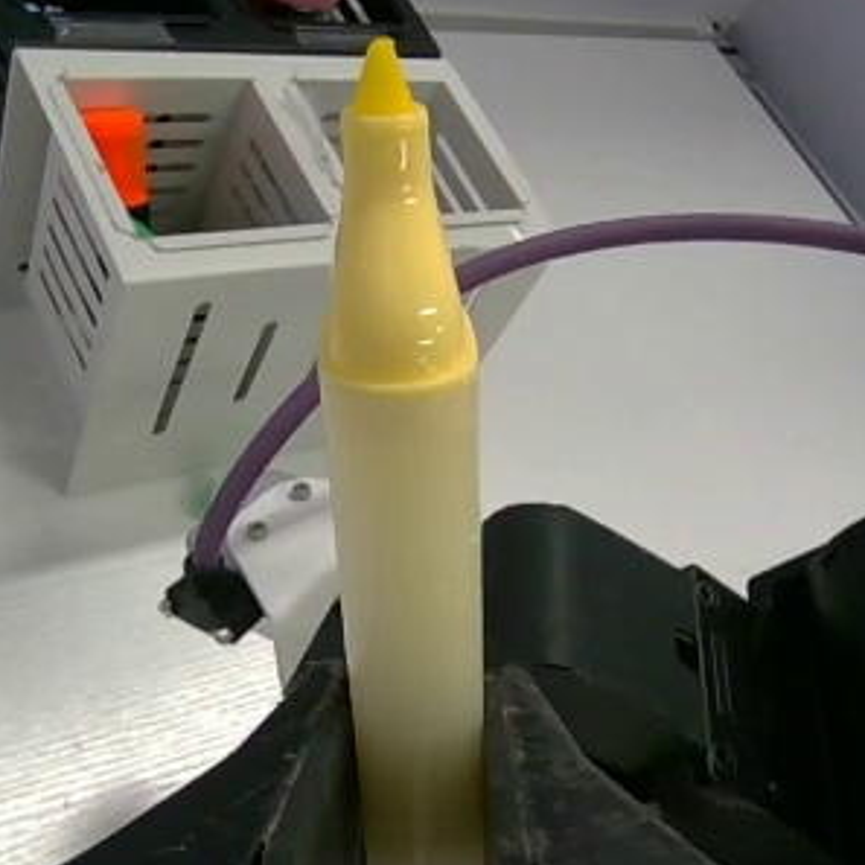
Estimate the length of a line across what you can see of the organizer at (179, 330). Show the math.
True size ~ 16.4 cm
Edges: (128, 481), (187, 54)
Size in pixels = sqrt((187 - 128)**2 + (481 - 54)**2) = 431 px
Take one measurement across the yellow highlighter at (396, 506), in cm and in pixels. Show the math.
True size ~ 1.4 cm
Edges: (333, 508), (479, 505)
Size in pixels = sqrt((479 - 333)**2 + (508 - 505)**2) = 146 px
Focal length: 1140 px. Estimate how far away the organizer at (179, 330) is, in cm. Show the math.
Distance = focal length * true size / size in pixels = 1140 * 16.4 / 431 = 43.4 cm
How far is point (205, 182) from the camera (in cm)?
46.8
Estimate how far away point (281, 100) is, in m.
0.434
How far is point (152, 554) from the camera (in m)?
0.459
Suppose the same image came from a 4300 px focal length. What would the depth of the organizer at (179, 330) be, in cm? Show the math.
Distance = focal length * true size / size in pixels = 4300 * 16.4 / 431 = 163.6 cm
